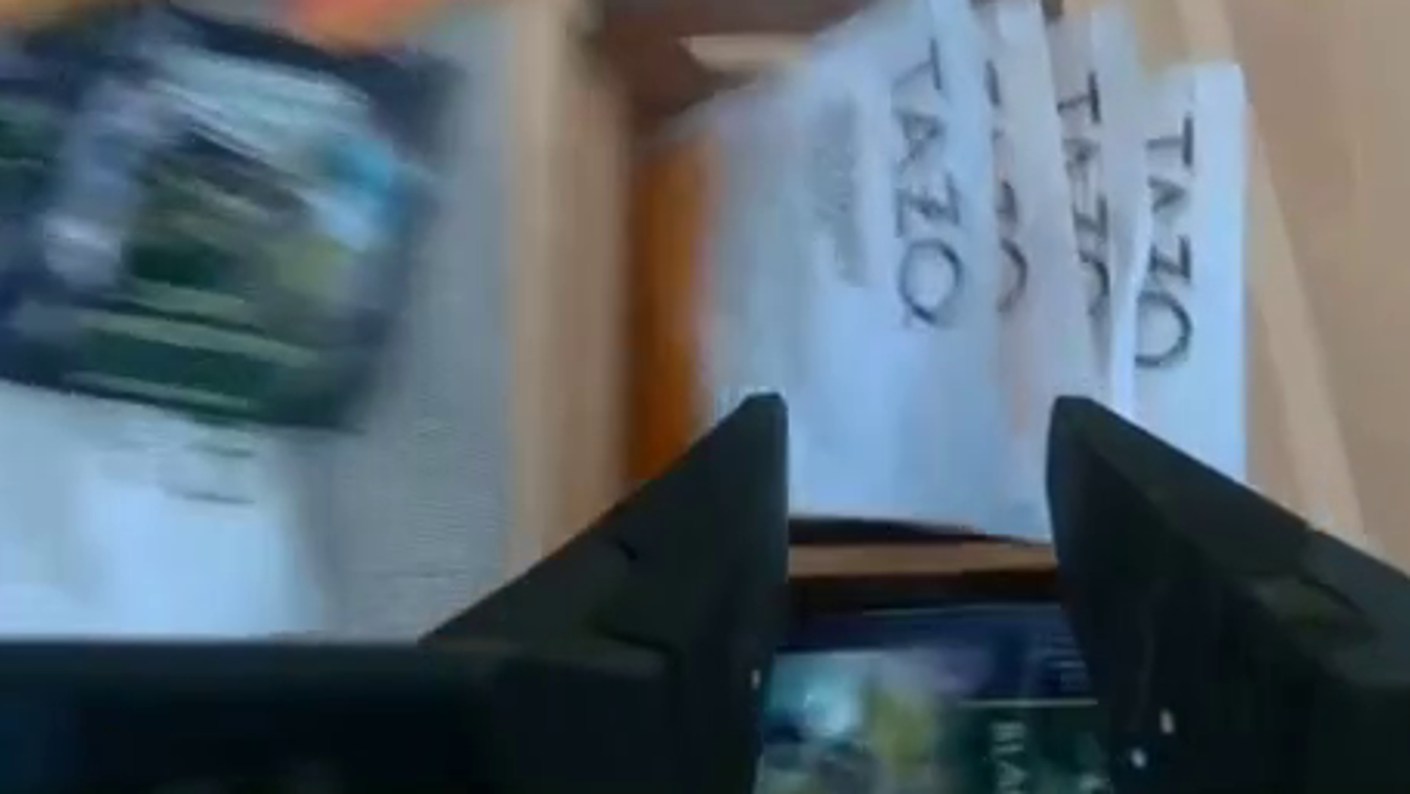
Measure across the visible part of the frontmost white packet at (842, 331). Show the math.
True size: about 6.7 cm
Endpoints: (816, 38), (860, 518)
Size in pixels = sqrt((860 - 816)^2 + (518 - 38)^2) = 482 px
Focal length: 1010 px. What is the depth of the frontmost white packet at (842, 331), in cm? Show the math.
Distance = focal length * true size / size in pixels = 1010 * 6.7 / 482 = 14.0 cm
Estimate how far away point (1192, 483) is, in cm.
8.4
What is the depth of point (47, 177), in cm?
18.8
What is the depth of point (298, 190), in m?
0.192
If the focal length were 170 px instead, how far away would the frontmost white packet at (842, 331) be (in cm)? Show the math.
Distance = focal length * true size / size in pixels = 170 * 6.7 / 482 = 2.4 cm
